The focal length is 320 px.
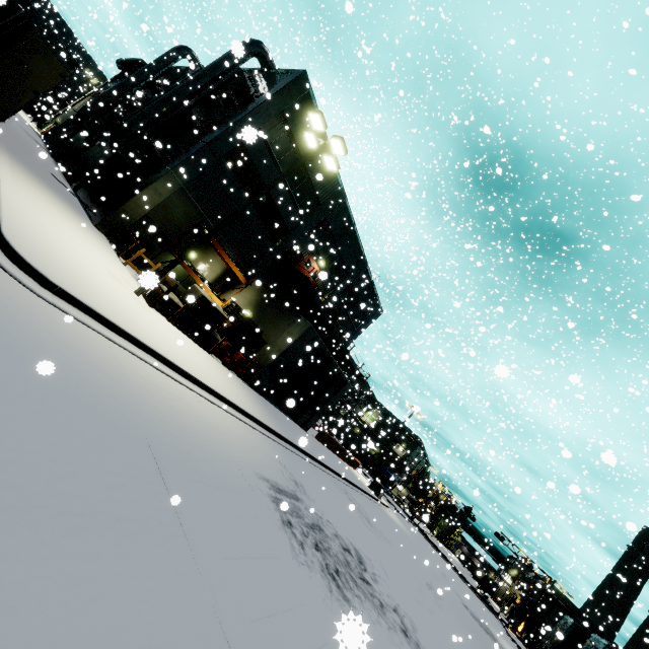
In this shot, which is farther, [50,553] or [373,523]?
[373,523]

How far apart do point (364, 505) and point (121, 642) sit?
21841 mm

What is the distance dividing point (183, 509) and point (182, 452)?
1.47 m

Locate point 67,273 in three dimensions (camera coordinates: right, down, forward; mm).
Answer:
(-5904, -1176, 7453)

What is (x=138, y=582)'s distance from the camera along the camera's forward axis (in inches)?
122

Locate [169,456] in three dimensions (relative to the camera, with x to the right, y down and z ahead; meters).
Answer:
(-2.57, 2.20, 5.39)

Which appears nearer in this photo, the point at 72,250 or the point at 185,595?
the point at 185,595

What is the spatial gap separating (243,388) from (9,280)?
11.0 metres

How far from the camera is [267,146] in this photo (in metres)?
20.3

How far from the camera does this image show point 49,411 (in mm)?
3885

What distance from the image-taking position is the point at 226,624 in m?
3.59

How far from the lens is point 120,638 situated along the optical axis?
8.39ft

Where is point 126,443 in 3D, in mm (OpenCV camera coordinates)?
(-2849, 1713, 4664)

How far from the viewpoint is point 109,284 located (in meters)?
9.84

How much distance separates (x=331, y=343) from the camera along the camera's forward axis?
3503cm

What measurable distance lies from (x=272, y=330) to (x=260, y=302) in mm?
2720

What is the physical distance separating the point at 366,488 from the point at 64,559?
3132 cm

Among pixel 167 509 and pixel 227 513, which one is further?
pixel 227 513

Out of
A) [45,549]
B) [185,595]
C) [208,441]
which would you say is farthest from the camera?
[208,441]

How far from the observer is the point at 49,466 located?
10.7ft

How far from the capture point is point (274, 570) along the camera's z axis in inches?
210

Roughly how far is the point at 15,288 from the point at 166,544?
16.4 ft

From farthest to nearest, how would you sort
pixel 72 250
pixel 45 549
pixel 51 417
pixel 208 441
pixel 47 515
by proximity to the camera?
pixel 72 250
pixel 208 441
pixel 51 417
pixel 47 515
pixel 45 549
